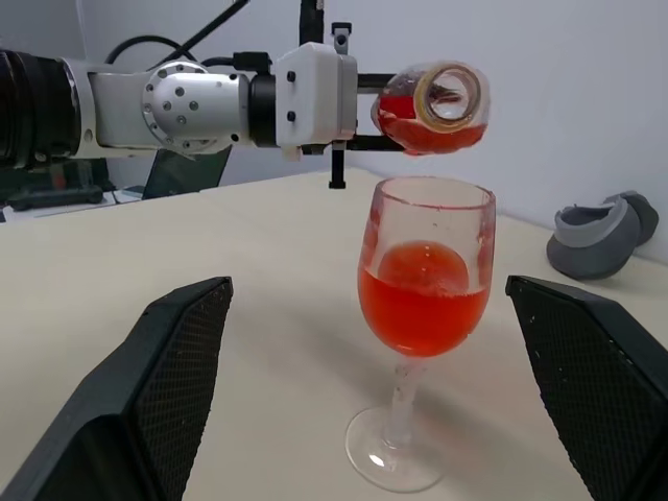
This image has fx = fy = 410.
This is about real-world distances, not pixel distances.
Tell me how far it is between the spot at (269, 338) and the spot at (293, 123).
Taking depth into account, the spot at (269, 338) and the spot at (293, 123) are 21.0 cm apart.
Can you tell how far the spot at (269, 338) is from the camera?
The distance from the camera to the spot at (269, 338) is 36.3 cm.
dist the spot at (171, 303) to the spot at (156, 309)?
Going straight from the spot at (171, 303) to the spot at (156, 309) covers 0.3 cm.
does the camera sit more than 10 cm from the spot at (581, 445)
no
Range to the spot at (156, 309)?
The depth at the spot at (156, 309) is 7.5 cm.
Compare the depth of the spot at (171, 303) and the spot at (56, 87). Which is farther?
For the spot at (171, 303) versus the spot at (56, 87), the deeper object is the spot at (56, 87).
